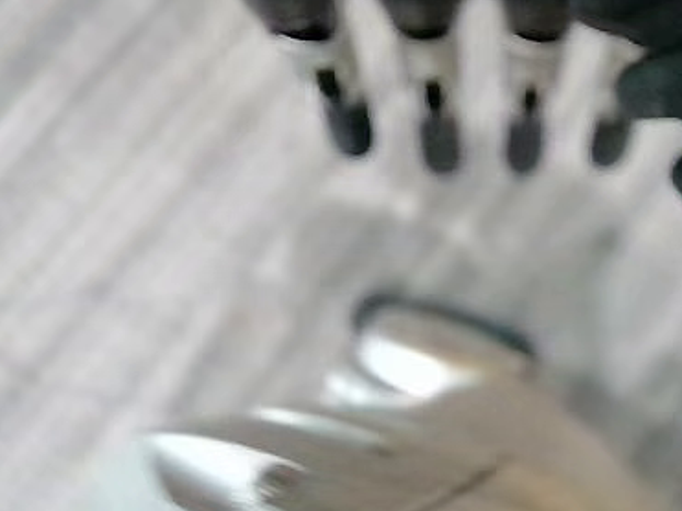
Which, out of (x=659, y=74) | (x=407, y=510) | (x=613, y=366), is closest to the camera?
(x=659, y=74)

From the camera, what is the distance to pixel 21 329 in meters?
0.557

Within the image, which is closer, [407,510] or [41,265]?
[407,510]

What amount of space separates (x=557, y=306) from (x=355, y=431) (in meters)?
0.400

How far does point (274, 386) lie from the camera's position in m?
0.540

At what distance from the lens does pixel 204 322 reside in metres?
0.547

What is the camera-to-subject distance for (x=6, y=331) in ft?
1.830

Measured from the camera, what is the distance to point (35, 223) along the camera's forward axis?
0.562m

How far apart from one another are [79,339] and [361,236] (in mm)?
265

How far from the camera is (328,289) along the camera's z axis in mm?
542

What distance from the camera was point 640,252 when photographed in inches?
20.62

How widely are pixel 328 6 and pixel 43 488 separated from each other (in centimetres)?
55.8

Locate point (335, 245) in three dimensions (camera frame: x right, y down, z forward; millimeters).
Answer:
(-3, -10, 544)

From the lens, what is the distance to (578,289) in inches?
20.70

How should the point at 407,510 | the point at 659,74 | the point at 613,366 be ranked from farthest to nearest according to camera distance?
the point at 613,366 → the point at 407,510 → the point at 659,74

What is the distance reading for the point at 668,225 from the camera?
52.3 centimetres

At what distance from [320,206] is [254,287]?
9.7cm

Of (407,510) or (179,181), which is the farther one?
(179,181)

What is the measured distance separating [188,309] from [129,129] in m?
0.171

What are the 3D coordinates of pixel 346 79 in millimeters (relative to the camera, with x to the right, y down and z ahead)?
(2, -47, 155)

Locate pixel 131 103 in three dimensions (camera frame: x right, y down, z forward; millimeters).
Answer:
(-183, -136, 563)

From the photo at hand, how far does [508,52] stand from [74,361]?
0.517 meters

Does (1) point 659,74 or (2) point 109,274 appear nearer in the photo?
(1) point 659,74
